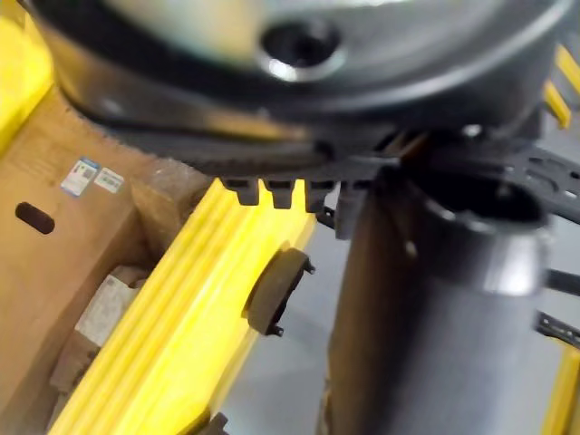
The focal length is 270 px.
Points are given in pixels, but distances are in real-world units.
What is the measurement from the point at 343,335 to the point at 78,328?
0.50 meters

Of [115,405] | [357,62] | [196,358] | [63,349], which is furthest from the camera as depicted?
[63,349]

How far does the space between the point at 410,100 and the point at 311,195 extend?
73 mm

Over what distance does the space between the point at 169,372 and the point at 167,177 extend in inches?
11.00

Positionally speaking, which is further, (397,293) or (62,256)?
(62,256)

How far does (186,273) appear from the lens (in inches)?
8.99

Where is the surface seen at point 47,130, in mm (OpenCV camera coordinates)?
(-436, -175, 460)

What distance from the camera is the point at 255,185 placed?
12.1 cm

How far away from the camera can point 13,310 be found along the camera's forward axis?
1.420 ft

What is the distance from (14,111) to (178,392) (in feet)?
1.85

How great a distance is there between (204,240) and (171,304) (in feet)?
0.19

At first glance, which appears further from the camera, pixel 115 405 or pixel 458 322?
pixel 115 405

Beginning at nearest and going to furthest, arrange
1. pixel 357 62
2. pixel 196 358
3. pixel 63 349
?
1. pixel 357 62
2. pixel 196 358
3. pixel 63 349

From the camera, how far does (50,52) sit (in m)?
0.05

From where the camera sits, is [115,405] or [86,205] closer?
[115,405]

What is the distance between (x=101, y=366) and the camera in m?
0.23

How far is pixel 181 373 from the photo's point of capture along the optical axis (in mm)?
250

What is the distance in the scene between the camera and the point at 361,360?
0.06 meters

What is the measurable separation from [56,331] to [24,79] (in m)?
0.43

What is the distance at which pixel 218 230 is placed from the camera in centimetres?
23.1

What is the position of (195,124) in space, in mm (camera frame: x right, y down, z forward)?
(-20, -20, 51)

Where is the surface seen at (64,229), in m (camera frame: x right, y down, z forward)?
(-0.374, -0.004, 0.427)

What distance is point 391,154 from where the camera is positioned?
0.183 ft
